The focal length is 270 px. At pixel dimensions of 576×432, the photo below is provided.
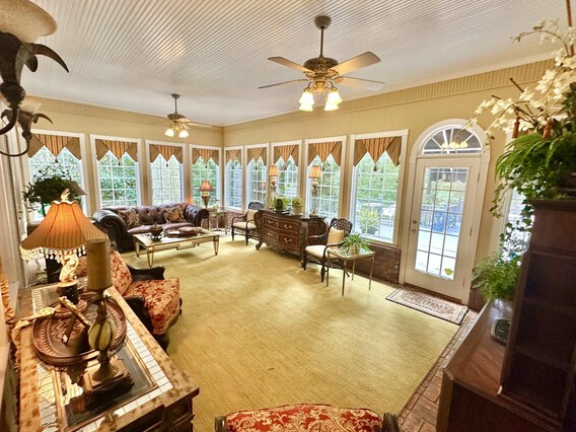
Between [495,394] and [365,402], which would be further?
[365,402]

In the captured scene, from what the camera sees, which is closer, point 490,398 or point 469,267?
point 490,398

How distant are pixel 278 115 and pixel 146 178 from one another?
3433 mm

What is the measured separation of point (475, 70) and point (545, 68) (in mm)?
645

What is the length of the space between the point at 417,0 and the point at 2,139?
3.89 m

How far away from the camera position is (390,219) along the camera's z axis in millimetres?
4404

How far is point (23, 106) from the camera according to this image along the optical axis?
1992 millimetres

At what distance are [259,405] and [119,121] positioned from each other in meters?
6.21

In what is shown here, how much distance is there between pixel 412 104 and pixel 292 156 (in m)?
2.56

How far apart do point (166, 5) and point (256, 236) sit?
189 inches

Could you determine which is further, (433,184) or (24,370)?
(433,184)

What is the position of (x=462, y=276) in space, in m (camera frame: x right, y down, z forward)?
(2.35, 0.81, 3.68)

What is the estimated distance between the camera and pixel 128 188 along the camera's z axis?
6.19m

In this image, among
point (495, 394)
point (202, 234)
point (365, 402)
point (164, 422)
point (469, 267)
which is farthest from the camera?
point (202, 234)

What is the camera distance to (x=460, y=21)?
2.32 metres

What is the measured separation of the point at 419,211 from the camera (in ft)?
13.2

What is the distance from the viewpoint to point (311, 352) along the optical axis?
260 centimetres

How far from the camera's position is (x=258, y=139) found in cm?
662

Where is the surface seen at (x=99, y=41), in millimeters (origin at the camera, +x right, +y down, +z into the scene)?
(-1941, -1804, 2741)

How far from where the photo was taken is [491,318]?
1.95 metres

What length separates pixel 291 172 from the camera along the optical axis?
6.06 metres

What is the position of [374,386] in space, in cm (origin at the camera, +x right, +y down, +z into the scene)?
(70, 138, 221)

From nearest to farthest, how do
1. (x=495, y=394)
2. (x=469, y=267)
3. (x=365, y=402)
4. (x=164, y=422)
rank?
(x=164, y=422) < (x=495, y=394) < (x=365, y=402) < (x=469, y=267)
